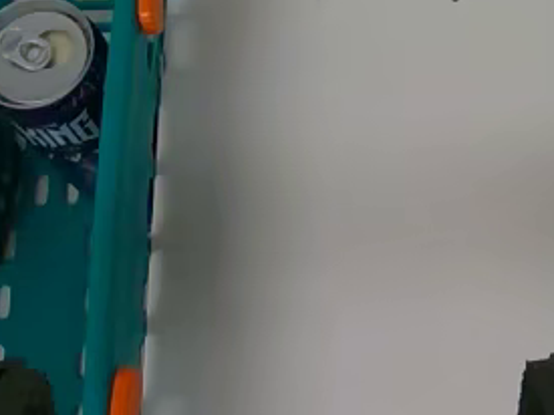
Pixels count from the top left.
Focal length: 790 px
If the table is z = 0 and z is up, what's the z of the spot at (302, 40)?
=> 0 millimeters.
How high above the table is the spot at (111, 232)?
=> 67 millimeters.
